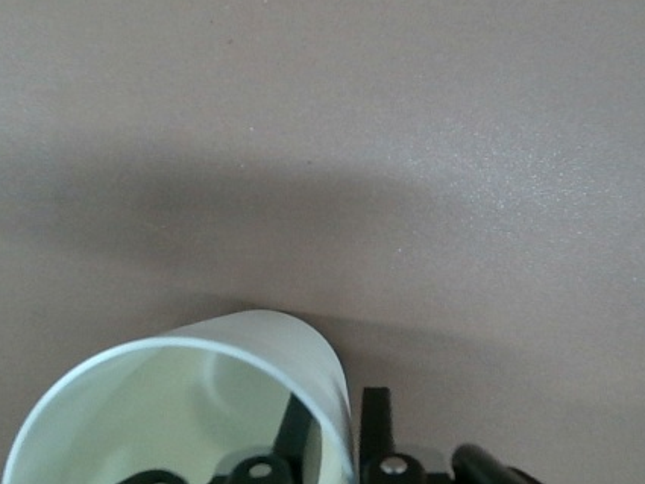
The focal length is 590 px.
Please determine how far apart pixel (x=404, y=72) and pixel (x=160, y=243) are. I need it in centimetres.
They're about 10.1 centimetres apart.

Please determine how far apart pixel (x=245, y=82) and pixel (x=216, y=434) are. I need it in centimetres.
They're about 12.0 centimetres apart.

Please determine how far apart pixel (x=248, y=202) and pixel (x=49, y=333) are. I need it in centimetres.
They're about 8.2 centimetres apart.

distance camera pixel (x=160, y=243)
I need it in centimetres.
I'd estimate 20.4 centimetres.

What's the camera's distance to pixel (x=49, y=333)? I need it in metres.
0.209 metres.

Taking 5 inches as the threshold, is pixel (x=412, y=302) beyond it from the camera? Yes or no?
yes

